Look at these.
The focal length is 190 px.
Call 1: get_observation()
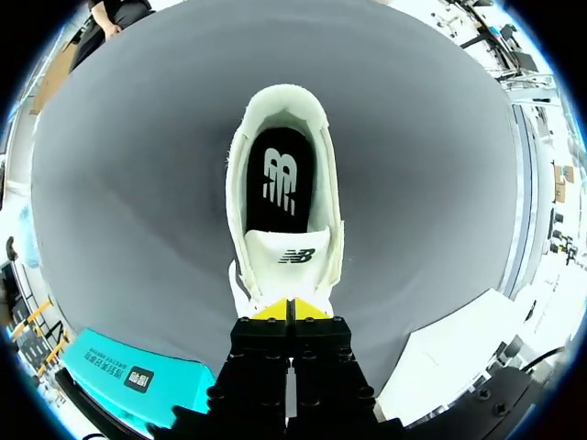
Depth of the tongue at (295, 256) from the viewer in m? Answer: 0.121 meters
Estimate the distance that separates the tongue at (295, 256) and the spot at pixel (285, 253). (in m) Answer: 0.007 meters
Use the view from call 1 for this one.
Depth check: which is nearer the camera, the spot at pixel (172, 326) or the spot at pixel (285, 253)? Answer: the spot at pixel (285, 253)
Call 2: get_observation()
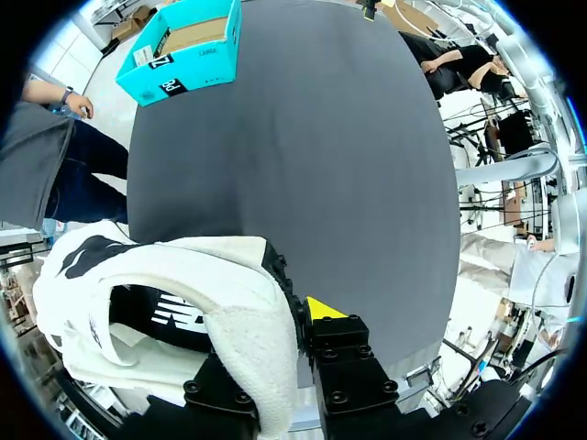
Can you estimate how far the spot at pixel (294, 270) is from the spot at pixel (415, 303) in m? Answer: 0.396 meters
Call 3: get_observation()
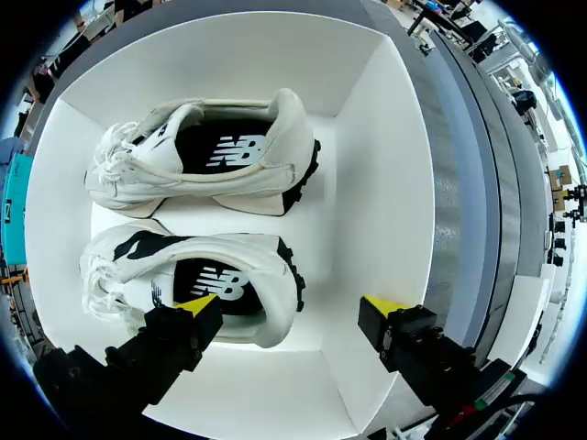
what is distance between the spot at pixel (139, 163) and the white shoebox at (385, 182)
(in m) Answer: 0.162 meters
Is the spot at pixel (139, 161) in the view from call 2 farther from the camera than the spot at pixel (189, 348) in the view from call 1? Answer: yes
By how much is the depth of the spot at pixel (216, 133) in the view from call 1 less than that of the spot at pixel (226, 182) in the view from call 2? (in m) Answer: 0.202 meters
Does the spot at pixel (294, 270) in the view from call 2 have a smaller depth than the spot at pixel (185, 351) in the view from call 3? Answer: no
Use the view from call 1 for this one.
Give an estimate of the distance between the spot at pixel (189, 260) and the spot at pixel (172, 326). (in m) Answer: 0.135 meters
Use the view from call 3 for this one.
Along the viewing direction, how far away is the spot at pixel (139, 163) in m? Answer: 0.091 meters
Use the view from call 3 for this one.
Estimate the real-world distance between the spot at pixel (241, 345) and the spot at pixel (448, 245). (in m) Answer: 0.338 meters
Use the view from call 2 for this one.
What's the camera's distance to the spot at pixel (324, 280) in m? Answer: 0.423 meters
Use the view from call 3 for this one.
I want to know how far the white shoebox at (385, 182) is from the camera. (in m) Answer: 0.116 meters
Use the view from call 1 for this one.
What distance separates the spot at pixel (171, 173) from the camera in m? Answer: 0.192 meters
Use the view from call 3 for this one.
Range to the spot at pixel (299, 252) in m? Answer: 0.208 meters
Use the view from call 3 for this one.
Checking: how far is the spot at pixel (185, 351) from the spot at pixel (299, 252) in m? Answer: 0.159 meters
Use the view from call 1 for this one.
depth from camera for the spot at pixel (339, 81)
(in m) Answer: 0.187 meters
